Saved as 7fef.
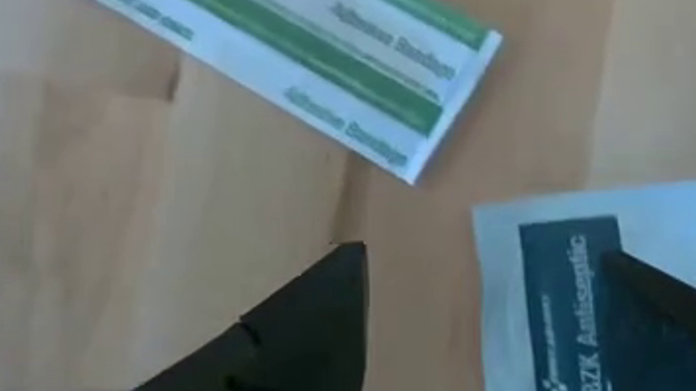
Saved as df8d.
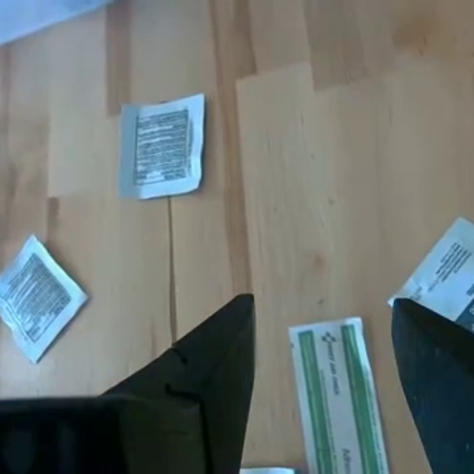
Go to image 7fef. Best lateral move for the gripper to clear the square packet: left.
